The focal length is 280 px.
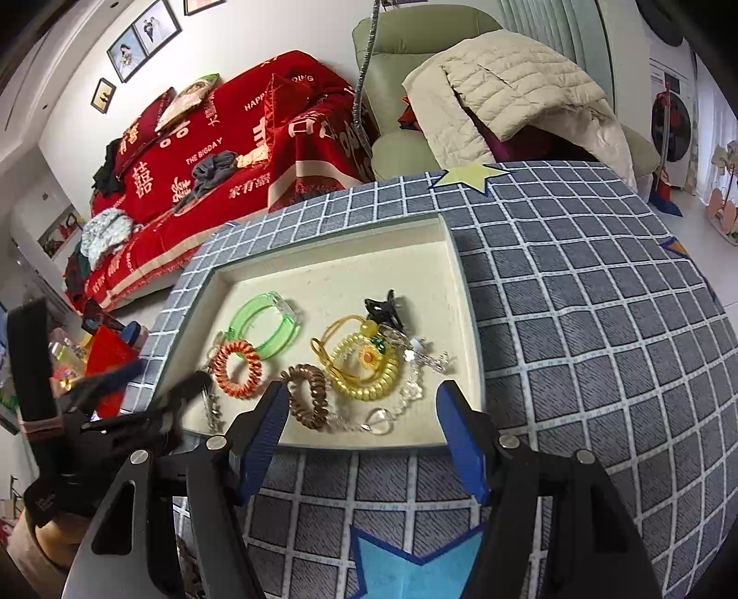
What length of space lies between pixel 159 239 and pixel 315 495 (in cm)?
150.2

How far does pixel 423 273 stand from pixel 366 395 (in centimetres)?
12.8

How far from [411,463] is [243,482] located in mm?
125

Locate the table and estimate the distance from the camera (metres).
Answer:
(577,323), 0.176 metres

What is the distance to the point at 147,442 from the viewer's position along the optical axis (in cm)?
11.1

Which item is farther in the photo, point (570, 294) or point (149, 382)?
point (149, 382)

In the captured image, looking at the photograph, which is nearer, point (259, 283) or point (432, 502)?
point (432, 502)

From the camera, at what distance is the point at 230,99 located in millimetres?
1124

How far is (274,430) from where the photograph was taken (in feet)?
0.32

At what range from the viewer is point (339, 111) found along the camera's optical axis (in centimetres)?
90.8

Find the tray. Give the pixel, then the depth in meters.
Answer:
(346,249), 0.301 meters

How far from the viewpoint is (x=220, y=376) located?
234 mm

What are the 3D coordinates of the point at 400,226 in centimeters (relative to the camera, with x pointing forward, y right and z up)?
(27.4, 3.9, 8.8)

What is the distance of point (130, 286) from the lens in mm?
1333

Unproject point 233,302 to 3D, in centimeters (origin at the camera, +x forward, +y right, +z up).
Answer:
(32.6, -15.8, 1.6)

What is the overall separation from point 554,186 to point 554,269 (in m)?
0.17

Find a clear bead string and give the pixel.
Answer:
[381,419]

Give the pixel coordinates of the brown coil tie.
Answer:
[318,380]

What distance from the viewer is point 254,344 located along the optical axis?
0.876 ft

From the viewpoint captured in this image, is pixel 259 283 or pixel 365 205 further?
pixel 365 205

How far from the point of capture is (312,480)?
0.17 m
